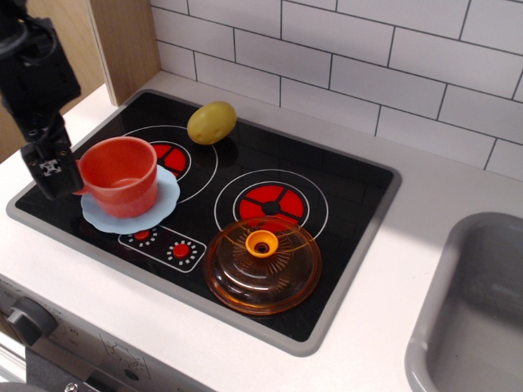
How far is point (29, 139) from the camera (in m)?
0.30
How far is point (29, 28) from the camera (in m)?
0.31
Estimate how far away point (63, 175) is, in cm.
35.0
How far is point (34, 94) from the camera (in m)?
0.32
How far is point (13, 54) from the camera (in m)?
0.30
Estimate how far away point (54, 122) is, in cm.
38.6
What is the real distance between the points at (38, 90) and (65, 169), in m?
0.06
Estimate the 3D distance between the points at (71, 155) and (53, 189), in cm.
3.7
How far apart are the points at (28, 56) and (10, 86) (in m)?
0.02
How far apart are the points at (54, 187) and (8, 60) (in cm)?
9.2
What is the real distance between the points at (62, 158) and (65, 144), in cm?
1.0
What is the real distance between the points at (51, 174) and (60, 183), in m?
0.01
